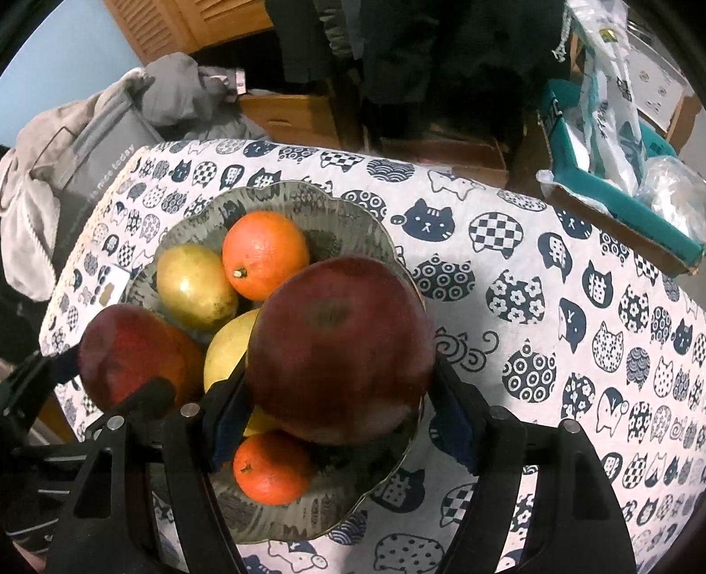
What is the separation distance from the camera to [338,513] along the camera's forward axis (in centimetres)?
9.9

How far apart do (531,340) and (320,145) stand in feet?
2.396

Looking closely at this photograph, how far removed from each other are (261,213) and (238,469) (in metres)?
0.158

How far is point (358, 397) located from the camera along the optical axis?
0.080 metres

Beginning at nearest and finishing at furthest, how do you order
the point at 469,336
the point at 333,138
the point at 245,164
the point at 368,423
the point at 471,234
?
the point at 368,423, the point at 469,336, the point at 471,234, the point at 245,164, the point at 333,138

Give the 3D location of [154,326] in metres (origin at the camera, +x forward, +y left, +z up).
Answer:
(0.121, 0.108, -0.022)

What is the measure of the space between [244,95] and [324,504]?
3.022 ft

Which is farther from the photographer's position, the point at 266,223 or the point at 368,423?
the point at 266,223

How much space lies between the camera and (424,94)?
1.128 feet

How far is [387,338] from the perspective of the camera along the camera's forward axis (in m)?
0.084

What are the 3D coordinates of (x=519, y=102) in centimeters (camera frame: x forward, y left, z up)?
(32.3, -28.4, 30.7)

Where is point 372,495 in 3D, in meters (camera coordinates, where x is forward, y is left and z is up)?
(0.130, -0.013, -0.124)

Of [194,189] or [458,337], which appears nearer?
[458,337]

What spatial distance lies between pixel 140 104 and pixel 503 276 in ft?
2.558

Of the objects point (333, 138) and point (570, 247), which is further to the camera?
point (333, 138)

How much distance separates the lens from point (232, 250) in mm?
167

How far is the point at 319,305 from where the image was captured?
3.36 inches

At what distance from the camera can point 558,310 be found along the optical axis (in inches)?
5.67

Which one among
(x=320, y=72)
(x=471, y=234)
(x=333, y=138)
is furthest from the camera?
(x=333, y=138)

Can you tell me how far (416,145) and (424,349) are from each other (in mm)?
607

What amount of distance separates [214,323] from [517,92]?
513mm

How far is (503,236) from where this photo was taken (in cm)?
16.9

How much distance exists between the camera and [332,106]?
559 millimetres
